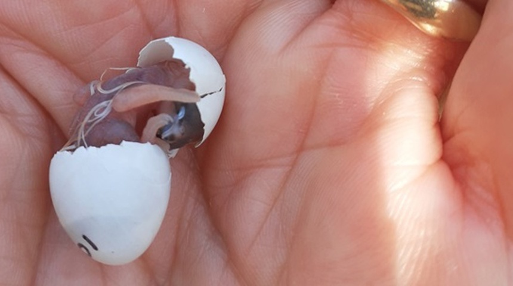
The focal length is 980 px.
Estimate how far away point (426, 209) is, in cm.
13.3
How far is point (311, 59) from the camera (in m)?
0.146
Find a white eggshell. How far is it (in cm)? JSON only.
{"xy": [111, 198], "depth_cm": 13.1}
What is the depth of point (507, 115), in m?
0.129
